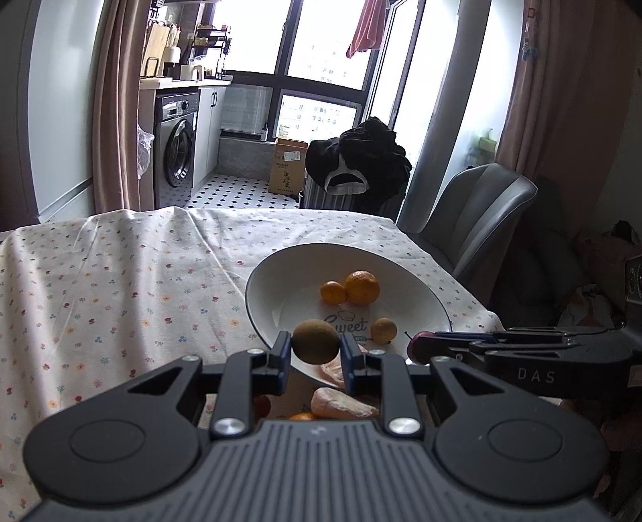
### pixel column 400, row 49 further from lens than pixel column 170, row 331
yes

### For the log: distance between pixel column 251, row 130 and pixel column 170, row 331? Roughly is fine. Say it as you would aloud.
two hundred seventy-eight centimetres

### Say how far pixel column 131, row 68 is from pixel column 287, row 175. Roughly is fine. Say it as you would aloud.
one hundred seventy-two centimetres

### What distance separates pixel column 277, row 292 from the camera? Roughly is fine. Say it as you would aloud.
thirty-one centimetres

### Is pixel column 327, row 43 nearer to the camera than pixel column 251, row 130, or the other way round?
pixel column 327, row 43

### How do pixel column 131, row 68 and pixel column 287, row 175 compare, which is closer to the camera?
pixel column 131, row 68

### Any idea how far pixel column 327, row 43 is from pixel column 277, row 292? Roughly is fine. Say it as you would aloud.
two hundred seventy-three centimetres

